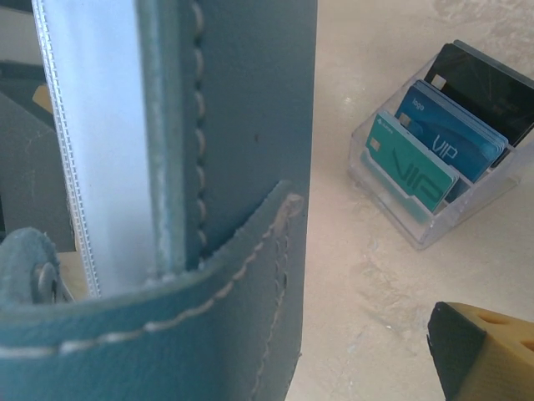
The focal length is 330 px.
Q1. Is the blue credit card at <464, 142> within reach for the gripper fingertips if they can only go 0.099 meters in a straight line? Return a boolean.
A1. false

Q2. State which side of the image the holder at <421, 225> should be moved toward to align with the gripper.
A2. left

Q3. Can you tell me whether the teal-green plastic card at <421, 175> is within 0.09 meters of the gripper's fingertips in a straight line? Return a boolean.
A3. false

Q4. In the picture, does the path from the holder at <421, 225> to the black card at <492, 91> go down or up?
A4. up

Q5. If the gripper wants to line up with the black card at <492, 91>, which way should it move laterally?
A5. right

